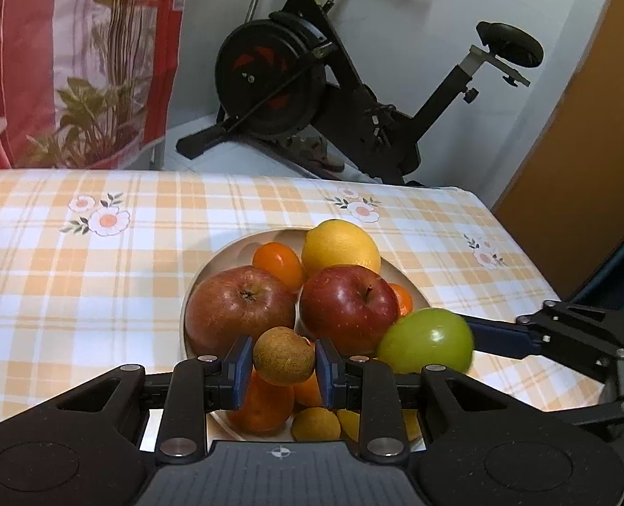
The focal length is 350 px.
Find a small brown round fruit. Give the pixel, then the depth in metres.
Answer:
(283, 356), 0.140 metres

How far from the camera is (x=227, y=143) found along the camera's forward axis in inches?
53.49

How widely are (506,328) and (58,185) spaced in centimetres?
39.0

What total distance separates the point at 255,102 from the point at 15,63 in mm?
946

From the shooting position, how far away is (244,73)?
118.0 cm

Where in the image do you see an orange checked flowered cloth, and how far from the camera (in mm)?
(30, 271), 208 mm

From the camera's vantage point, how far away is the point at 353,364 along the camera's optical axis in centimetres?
11.1

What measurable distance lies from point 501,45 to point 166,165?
1139mm

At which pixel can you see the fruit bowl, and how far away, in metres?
[223, 253], 0.253 metres

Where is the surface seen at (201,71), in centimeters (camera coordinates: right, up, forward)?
(-44.3, 75.9, 126.4)

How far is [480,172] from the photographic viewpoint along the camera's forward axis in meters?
1.261

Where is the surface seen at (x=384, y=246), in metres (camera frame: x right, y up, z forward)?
(0.075, 0.007, 0.362)

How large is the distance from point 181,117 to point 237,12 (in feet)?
1.700

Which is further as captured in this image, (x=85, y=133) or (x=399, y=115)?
(x=399, y=115)

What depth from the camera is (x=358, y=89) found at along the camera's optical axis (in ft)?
2.895

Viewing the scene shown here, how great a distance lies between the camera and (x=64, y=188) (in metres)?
0.281

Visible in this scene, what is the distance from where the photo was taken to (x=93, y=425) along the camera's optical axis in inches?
2.24

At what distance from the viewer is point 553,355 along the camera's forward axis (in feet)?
0.498

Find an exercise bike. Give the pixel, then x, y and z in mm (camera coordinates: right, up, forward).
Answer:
[336,83], at (95, 585, 1118)

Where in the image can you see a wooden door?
[595,130]

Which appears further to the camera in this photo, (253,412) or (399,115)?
(399,115)

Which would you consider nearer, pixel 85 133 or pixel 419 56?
pixel 85 133

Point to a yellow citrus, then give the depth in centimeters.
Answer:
[341, 248], 25.7 centimeters
